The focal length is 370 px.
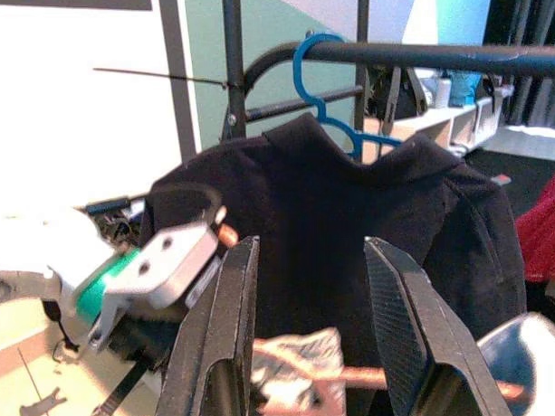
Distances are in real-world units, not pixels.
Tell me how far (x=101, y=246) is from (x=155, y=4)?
0.756 metres

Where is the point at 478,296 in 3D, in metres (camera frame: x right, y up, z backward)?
(0.182, -0.080, -0.332)

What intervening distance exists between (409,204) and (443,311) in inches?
10.29

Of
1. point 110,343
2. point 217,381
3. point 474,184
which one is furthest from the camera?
point 474,184

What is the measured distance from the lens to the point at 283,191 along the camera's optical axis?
1.127ft

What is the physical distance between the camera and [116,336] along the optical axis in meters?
0.214

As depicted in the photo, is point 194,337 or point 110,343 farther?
point 110,343

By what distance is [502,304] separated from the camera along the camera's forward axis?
1.088ft

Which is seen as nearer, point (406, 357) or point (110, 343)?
point (406, 357)

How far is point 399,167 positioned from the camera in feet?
1.021

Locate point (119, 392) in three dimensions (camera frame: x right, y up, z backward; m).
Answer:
(-0.104, -0.122, -0.243)

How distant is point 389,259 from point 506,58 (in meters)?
0.224

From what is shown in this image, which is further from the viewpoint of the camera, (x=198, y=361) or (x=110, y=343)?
(x=110, y=343)

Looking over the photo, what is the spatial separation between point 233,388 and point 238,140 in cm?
28.7

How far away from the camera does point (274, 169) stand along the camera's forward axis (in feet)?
1.108

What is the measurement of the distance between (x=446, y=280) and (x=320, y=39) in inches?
9.87

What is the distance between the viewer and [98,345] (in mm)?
212

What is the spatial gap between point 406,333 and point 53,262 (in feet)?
0.794

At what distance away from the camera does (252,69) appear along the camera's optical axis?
1.235ft

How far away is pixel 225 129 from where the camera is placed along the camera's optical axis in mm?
391

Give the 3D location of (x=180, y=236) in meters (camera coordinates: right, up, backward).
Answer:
(-0.052, -0.015, -0.199)

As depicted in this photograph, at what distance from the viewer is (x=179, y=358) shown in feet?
0.228

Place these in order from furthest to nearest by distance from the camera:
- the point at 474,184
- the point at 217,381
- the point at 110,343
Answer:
1. the point at 474,184
2. the point at 110,343
3. the point at 217,381
